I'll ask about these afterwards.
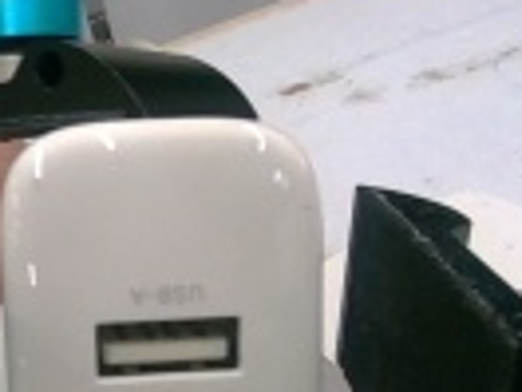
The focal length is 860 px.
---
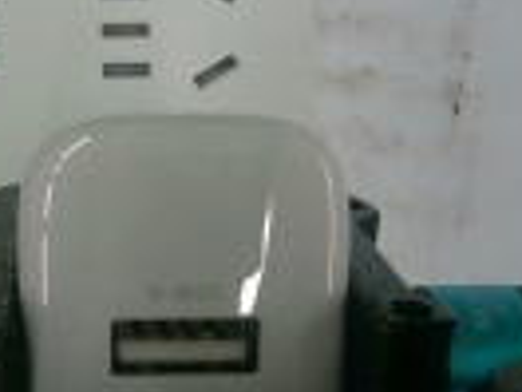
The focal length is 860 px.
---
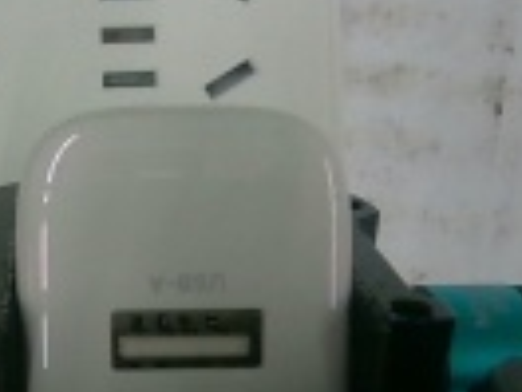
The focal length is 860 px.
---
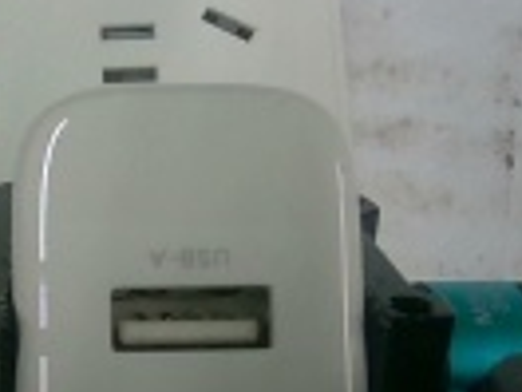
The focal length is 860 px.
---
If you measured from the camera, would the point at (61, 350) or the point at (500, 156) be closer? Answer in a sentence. The point at (61, 350) sits closer.
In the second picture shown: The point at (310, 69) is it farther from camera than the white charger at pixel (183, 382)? yes
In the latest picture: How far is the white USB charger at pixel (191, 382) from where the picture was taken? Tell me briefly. 3.2 inches from the camera.
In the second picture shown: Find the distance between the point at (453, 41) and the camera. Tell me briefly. 7.2 inches from the camera.
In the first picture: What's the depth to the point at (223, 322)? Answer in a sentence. That's 2.8 inches.
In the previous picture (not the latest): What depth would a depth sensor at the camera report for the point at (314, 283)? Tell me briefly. 3.6 inches or so.
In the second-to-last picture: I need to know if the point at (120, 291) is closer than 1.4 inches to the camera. no
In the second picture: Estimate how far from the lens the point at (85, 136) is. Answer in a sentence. It's roughly 3.6 inches from the lens.
